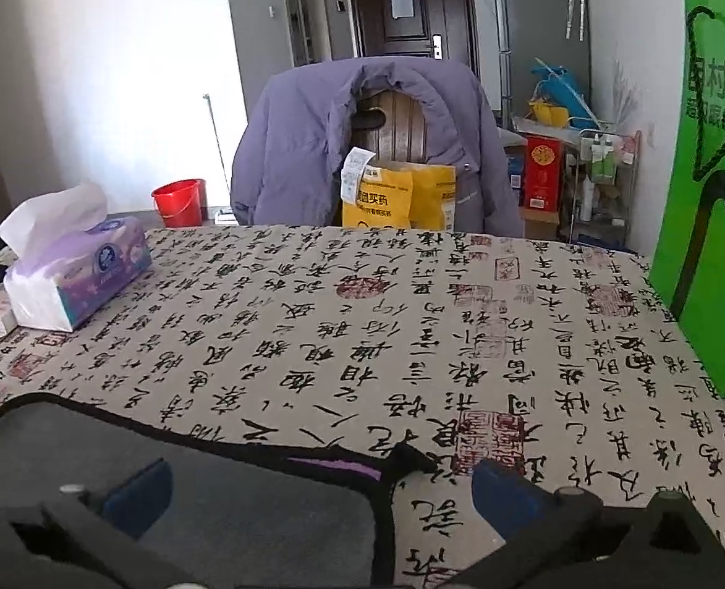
What is the true 3D distance from point <306, 574> to point <426, 586>? Round it. Say it as you would aloud. five centimetres
Please report the distance between the lens and point <222, 29>. Round it. Say it as you would aloud. two hundred thirty-one centimetres
Of point <117, 534> and point <426, 586>, which is a longer way from the camera? point <426, 586>
How far back from point <604, 383> is point <190, 165> along the optical axis? Round it. Say it as you would aloud. two hundred fifty-nine centimetres
At what distance from the camera does point <306, 574> appear? Round it. Say it as you would aloud. sixteen centimetres
Give the depth of point <698, 274> relative to the camera. Round it. Say it as you would aloud. twenty-nine centimetres
